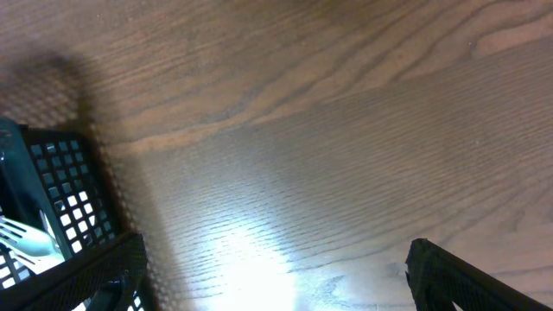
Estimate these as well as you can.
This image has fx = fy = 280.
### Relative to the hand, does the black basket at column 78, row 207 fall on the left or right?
left

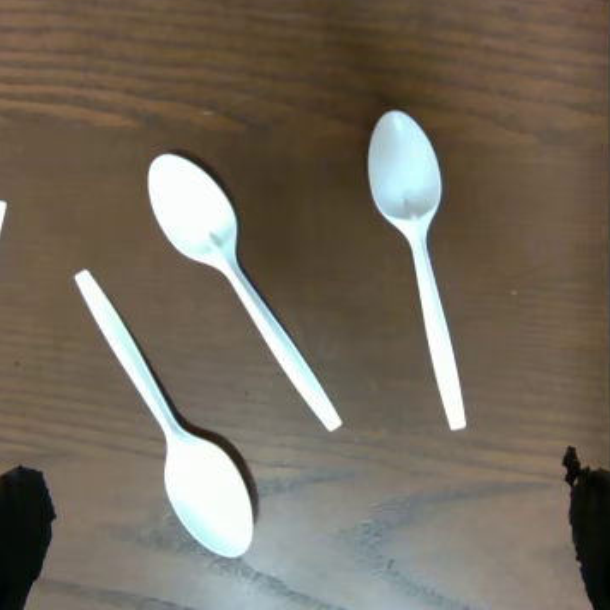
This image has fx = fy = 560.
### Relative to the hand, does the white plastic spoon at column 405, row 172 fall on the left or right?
right

